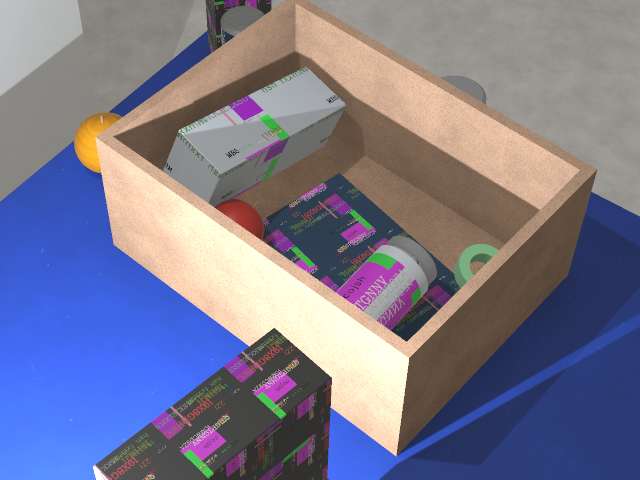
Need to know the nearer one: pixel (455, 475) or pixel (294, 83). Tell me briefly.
It looks like pixel (455, 475) is nearer.
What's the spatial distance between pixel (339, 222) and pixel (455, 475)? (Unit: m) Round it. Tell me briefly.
Best guess: 0.3m.
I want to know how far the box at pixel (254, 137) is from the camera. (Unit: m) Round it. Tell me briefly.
1.3m.
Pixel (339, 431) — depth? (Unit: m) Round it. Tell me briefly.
Its depth is about 1.2m.
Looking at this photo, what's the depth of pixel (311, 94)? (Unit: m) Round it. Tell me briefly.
Its depth is about 1.4m.
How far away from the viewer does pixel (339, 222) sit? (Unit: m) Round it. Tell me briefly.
Roughly 1.4m.
